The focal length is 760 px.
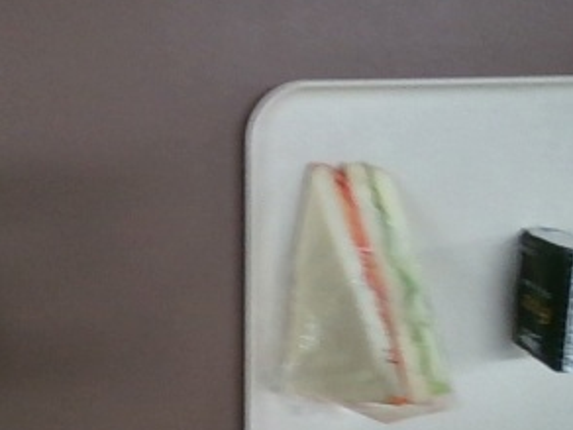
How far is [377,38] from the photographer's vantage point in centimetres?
45.6

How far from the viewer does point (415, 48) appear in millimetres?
462

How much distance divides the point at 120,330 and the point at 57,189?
3.77 inches

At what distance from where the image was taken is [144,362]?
46.7 cm

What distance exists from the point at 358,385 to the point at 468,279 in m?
0.109

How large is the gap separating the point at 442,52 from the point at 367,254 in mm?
127

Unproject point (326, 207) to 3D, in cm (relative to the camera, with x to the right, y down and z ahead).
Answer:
(2.2, -0.4, 46.2)

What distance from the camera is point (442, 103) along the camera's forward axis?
46.9cm

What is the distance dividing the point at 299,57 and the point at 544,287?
191 millimetres

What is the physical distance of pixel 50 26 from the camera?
0.421 m

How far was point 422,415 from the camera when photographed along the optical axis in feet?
1.657

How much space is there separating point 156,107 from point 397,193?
154 mm

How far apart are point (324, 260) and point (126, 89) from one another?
0.510 ft

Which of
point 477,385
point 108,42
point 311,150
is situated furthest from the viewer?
point 477,385

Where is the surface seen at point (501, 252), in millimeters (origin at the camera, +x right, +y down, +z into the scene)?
(129, 23, 492)

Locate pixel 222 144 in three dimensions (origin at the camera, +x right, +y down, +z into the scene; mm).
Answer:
(-39, -42, 452)

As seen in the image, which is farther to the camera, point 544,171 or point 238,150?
point 544,171

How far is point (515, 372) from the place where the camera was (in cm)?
50.9

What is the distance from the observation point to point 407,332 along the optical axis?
1.368 feet

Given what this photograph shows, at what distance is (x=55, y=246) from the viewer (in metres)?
0.444

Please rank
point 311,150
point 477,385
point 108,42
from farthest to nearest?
point 477,385 > point 311,150 > point 108,42

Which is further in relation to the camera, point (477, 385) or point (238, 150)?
point (477, 385)
